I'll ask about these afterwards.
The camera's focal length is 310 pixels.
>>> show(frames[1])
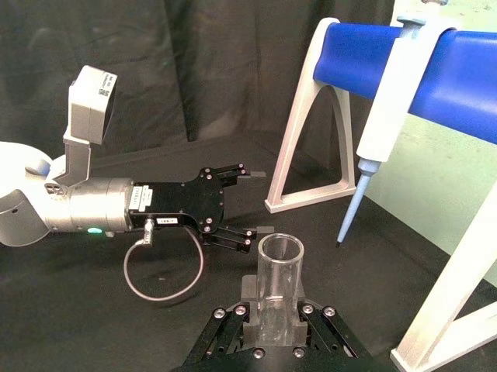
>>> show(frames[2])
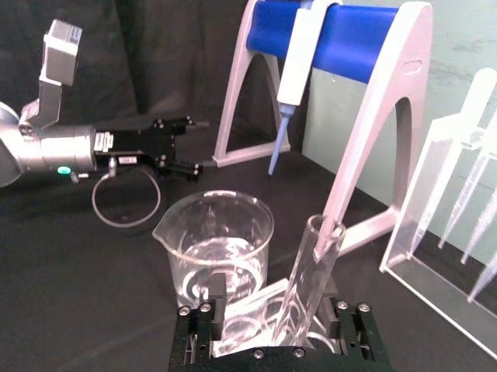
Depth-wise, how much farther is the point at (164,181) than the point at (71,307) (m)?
0.202

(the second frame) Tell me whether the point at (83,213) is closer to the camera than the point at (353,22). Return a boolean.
false

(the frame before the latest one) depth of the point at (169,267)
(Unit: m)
0.396

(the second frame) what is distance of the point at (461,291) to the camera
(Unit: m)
0.335

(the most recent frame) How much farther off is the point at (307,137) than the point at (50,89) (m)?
0.763

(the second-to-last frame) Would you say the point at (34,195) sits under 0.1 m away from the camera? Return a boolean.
false

